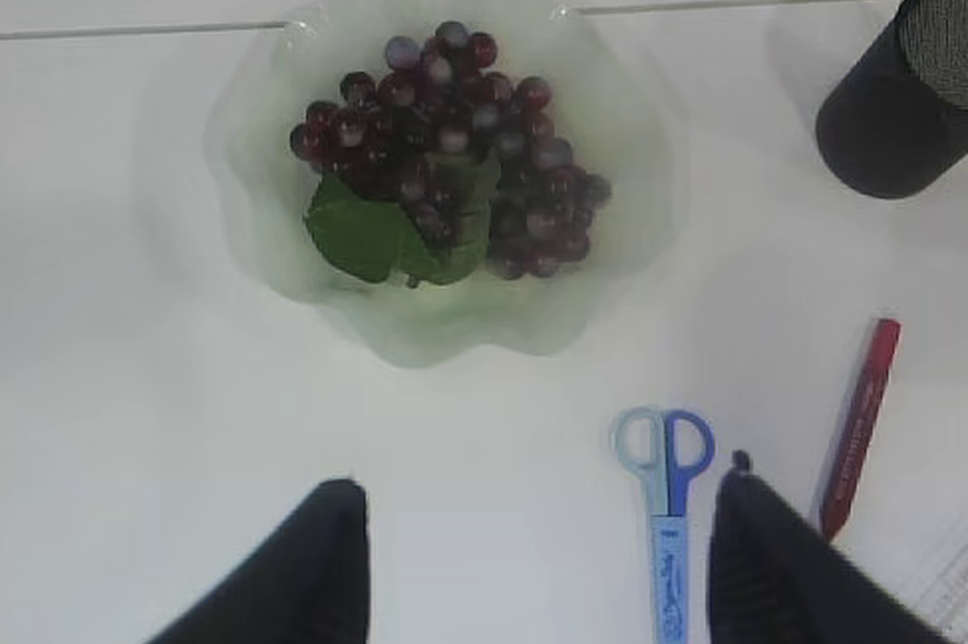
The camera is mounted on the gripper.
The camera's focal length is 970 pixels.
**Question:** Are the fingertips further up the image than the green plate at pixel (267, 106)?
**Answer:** No

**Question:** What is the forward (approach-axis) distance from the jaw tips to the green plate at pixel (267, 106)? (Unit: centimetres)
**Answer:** 38.8 cm

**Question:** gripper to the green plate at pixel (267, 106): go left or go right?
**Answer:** Left

